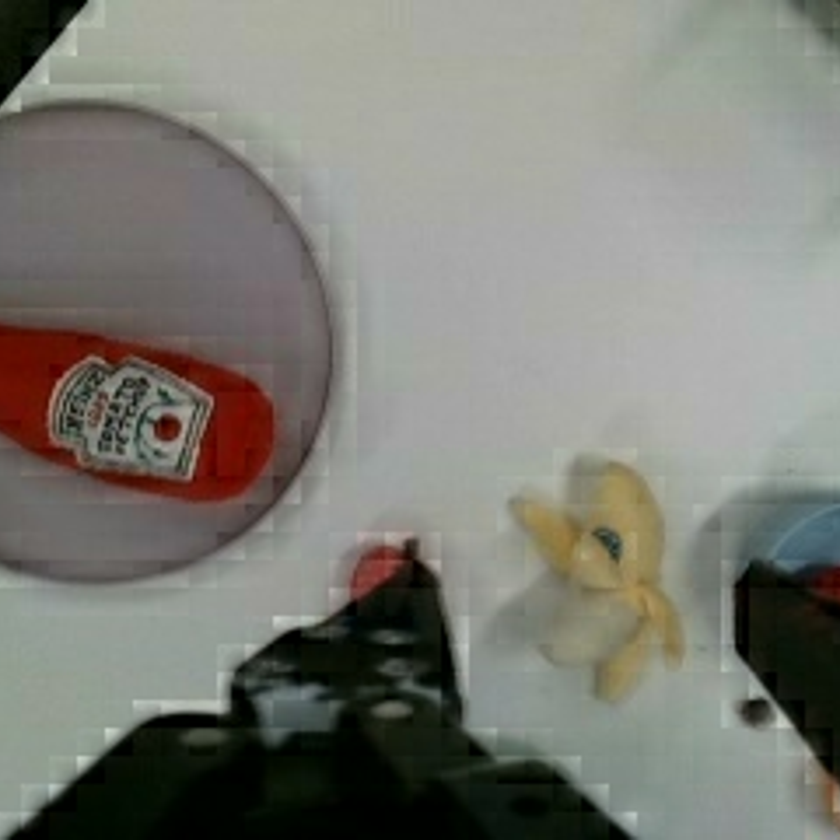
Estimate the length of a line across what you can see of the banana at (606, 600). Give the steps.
Actual size ≈ 11.7 cm
Endpoints: (577, 475), (628, 689)
Apparent size = √((628 - 577)² + (689 - 475)²) = 220 px
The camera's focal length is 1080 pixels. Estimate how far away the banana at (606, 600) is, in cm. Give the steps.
Depth = focal length × actual size / apparent size = 1080 × 11.7 / 220 = 57.4 cm
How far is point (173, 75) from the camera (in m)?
0.578
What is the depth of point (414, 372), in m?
0.579
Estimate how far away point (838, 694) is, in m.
0.148
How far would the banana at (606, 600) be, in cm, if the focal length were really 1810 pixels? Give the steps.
Depth = focal length × actual size / apparent size = 1810 × 11.7 / 220 = 96.3 cm
